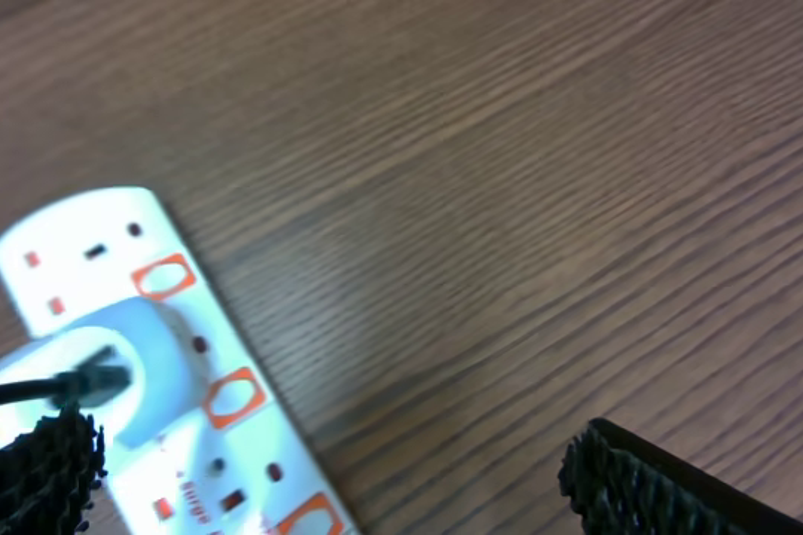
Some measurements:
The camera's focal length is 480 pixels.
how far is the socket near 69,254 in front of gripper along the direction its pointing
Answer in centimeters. 9.9 centimeters.
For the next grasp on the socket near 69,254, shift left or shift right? Left.
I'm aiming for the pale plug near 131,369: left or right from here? Left.
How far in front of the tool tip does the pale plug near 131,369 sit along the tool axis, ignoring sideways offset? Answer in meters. 0.046 meters.
